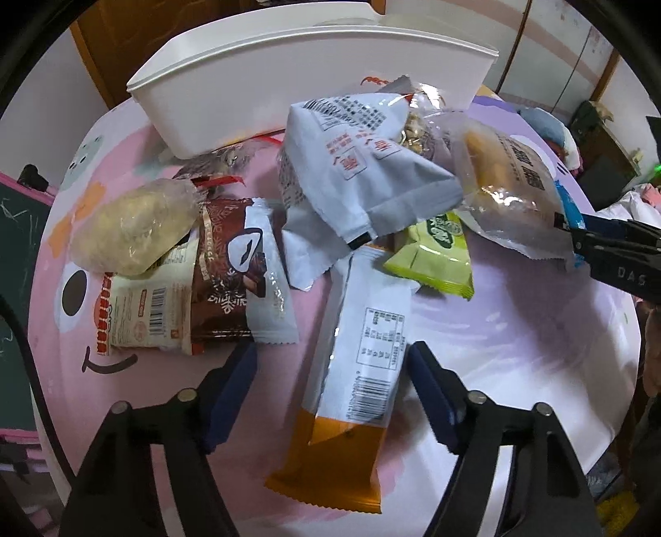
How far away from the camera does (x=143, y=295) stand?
116 mm

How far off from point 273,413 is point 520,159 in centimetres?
20.7

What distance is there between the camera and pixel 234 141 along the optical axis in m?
0.17

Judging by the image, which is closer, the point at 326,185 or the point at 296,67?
the point at 326,185

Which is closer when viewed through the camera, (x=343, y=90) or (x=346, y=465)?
(x=346, y=465)

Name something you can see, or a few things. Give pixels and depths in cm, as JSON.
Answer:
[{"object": "white bar", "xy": [364, 343], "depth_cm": 10.4}, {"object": "brown pack", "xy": [231, 269], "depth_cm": 11.5}, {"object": "striped pack", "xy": [145, 306], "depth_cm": 11.4}]

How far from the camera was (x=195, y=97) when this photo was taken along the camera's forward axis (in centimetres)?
11.6

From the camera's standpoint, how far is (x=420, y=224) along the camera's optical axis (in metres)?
0.12

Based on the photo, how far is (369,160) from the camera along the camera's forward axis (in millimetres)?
83

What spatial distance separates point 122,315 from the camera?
112mm

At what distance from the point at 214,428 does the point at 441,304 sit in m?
0.12

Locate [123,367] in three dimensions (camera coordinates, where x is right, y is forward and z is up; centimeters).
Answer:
(-13.0, 11.5, -5.6)

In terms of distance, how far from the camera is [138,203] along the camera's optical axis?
9.8 cm

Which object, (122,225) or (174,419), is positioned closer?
(174,419)

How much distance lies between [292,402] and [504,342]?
0.12 m

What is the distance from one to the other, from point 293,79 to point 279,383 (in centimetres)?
18.9

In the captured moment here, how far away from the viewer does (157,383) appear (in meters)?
0.11

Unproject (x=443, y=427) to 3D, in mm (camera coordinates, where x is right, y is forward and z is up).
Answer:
(38, 68, -49)
